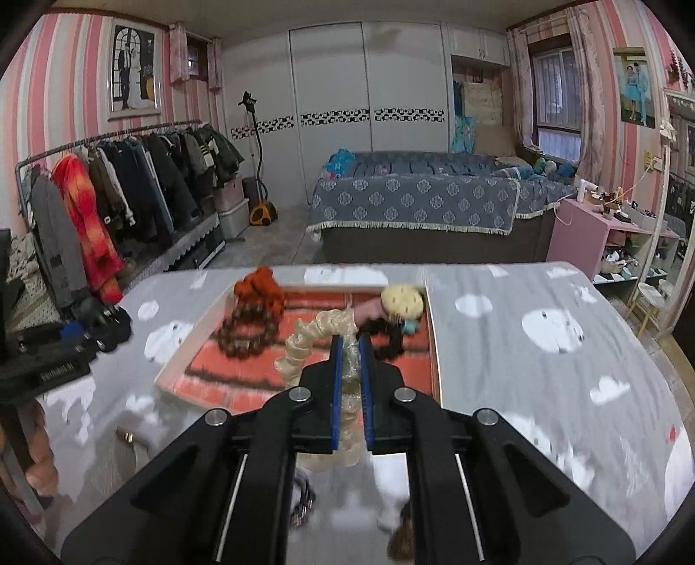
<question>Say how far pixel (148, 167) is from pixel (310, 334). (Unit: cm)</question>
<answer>187.7 cm</answer>
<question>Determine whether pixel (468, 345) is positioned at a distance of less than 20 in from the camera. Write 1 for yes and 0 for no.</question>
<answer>1</answer>
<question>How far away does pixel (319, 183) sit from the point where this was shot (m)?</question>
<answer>1.538 m</answer>
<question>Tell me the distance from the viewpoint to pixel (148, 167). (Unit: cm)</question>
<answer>129.2 cm</answer>
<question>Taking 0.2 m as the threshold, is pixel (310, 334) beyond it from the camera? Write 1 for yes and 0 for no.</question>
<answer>0</answer>
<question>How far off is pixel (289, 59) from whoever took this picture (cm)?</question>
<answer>256.4 cm</answer>
